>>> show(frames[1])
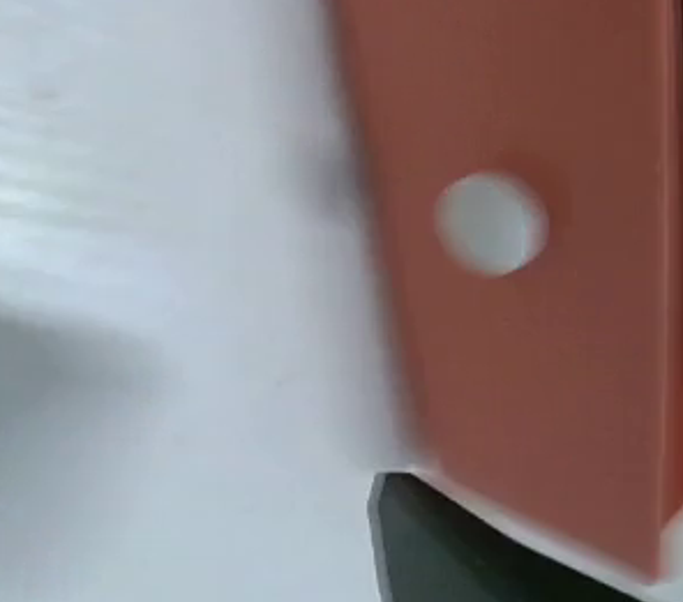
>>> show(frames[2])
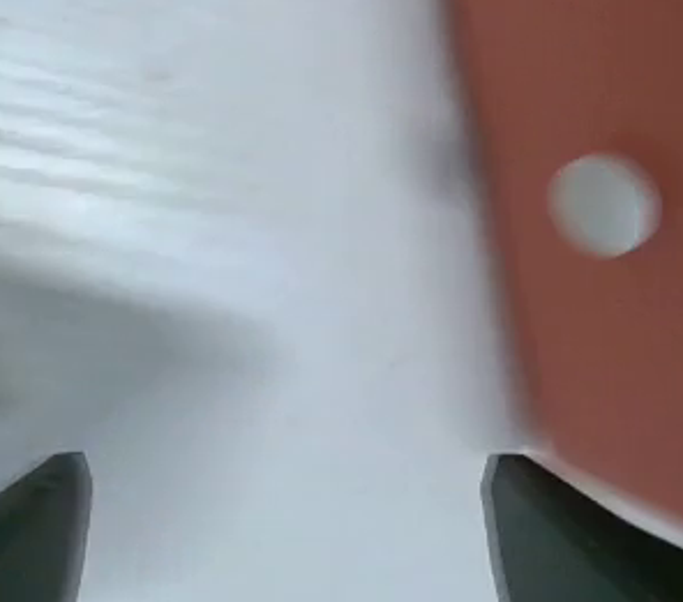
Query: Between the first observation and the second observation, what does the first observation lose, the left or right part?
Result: Left.
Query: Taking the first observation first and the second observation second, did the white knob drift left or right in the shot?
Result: Right.
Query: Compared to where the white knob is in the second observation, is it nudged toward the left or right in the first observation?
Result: Left.
